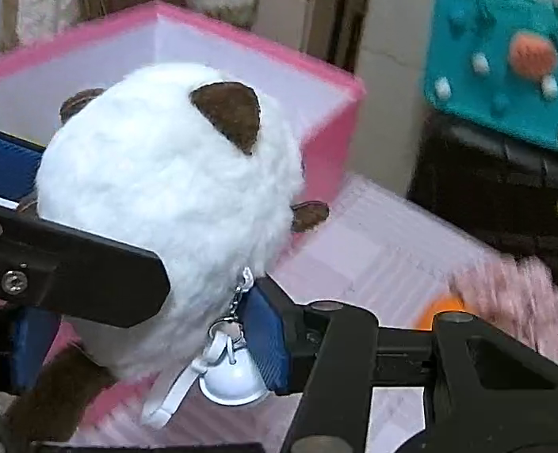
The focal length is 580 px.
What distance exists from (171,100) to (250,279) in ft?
0.15

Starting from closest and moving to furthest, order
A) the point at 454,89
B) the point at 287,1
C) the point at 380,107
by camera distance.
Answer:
the point at 454,89 → the point at 380,107 → the point at 287,1

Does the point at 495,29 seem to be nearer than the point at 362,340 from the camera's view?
No

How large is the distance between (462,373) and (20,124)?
0.41m

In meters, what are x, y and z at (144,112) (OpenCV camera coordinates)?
(-0.029, -0.025, 0.126)

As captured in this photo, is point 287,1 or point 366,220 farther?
point 287,1

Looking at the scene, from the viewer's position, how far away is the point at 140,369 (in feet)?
0.45

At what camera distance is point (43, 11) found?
0.97 m

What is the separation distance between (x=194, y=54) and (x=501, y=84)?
603 mm

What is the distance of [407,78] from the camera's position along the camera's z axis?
116.0cm

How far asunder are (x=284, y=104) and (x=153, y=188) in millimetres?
349

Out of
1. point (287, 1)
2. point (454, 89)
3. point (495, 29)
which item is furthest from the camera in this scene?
point (287, 1)

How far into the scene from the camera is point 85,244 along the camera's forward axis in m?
0.10

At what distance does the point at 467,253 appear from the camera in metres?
0.47

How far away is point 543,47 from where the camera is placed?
2.633 ft

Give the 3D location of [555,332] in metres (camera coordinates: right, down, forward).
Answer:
(0.183, 0.072, 0.354)

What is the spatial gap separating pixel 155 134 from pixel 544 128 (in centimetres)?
91.3

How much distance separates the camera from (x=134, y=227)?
12.2 cm

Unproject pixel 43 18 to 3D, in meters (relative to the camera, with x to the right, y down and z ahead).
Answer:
(-0.424, -0.381, 0.974)

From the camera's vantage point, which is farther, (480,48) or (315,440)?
(480,48)

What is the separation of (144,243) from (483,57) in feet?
2.90

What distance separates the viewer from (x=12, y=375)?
98 millimetres

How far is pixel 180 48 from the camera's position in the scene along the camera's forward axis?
49.2cm
